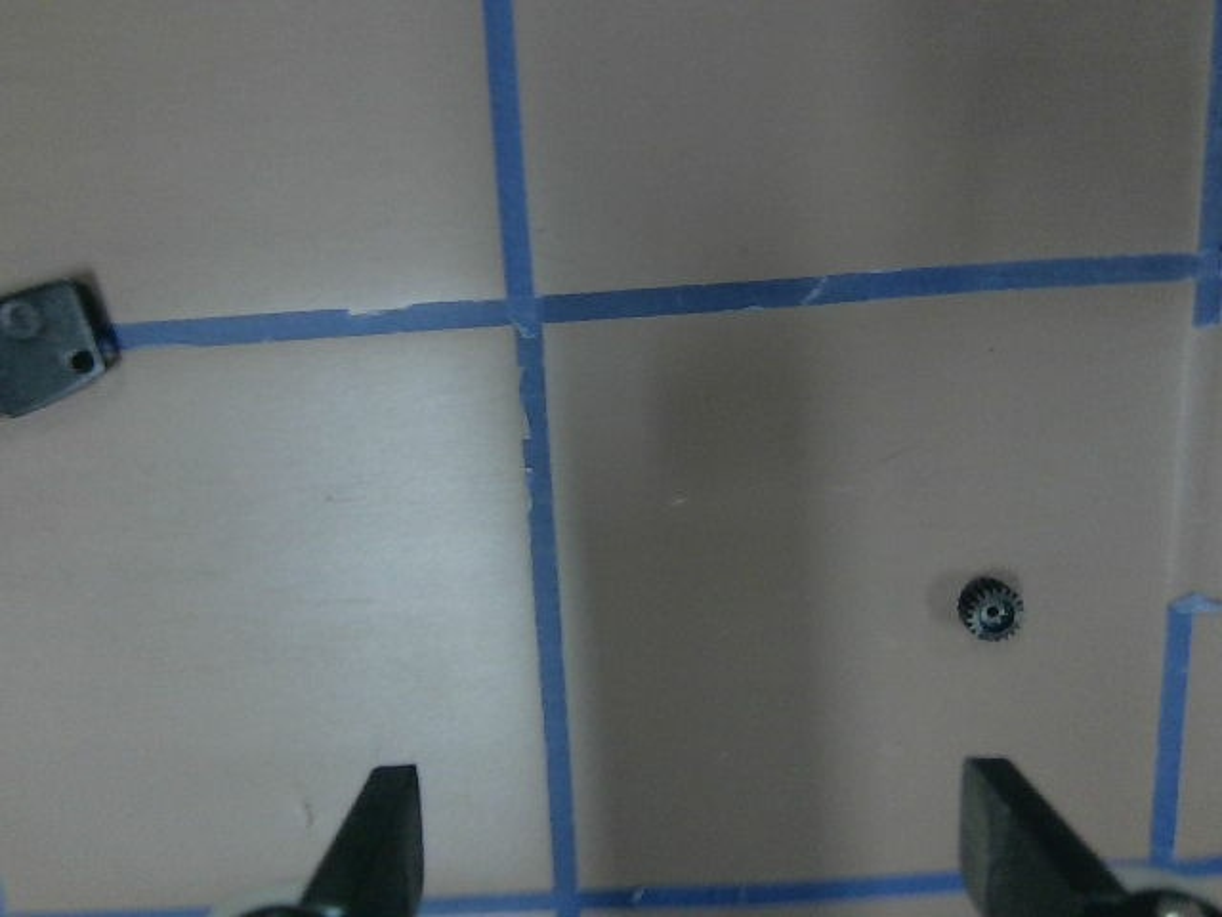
To grasp the small dark toothed bearing gear, what opening width is needed (mm)? -> 24
Estimate how far from the lens the small dark toothed bearing gear is. Report lengths in mm. -> 334
